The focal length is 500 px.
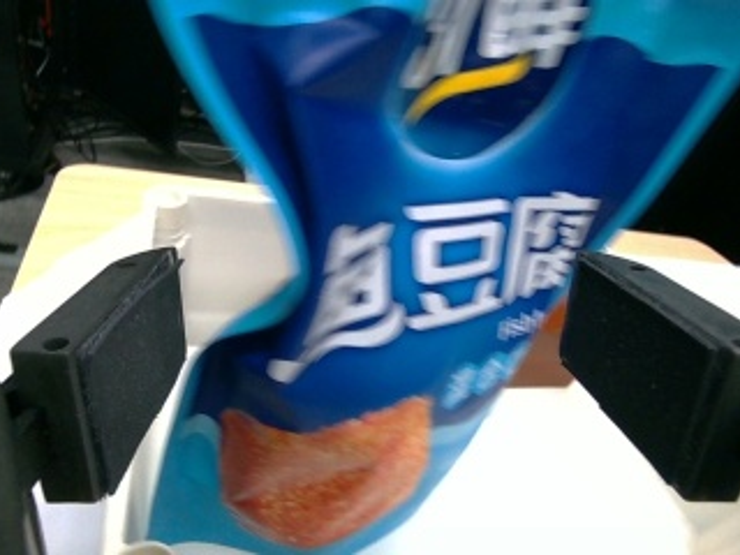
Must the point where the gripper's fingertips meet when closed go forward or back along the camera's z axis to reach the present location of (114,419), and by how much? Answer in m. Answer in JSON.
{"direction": "back", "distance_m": 0.038}

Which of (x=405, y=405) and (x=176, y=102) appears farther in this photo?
(x=176, y=102)

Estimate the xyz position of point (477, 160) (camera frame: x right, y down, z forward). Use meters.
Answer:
(0.028, -0.030, 0.131)

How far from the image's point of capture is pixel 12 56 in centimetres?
111.9

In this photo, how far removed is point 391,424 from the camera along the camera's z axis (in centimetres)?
16.0

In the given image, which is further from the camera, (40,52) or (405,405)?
(40,52)

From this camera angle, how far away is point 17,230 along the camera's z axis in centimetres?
121.5

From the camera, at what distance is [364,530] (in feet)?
0.609

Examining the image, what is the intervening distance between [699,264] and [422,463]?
0.567 metres

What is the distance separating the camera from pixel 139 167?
1.602 meters

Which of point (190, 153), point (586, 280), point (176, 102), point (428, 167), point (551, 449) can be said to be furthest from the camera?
point (190, 153)

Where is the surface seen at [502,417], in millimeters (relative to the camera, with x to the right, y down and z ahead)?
(79, 83, 302)

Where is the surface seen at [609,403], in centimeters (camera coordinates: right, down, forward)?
(4.4, 2.3, 9.5)

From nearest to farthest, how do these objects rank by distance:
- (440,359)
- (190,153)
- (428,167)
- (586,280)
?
(586,280) → (428,167) → (440,359) → (190,153)

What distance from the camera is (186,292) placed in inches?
10.80

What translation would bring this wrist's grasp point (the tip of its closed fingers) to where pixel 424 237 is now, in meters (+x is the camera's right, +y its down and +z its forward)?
(0.010, -0.013, 0.021)

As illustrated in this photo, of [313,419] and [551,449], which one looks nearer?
[313,419]

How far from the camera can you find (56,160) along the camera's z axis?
1470 millimetres

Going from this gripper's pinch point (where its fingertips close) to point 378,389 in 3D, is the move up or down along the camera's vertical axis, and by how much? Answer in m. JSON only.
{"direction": "down", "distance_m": 0.032}

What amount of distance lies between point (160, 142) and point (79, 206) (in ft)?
4.172

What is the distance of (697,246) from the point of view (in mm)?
681

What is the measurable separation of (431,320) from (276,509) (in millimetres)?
85

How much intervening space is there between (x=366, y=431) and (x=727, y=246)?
1.528 m

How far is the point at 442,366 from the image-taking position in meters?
0.158

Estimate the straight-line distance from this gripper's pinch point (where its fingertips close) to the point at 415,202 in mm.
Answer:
26

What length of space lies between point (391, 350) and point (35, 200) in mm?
1513

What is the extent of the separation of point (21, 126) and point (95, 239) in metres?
1.170
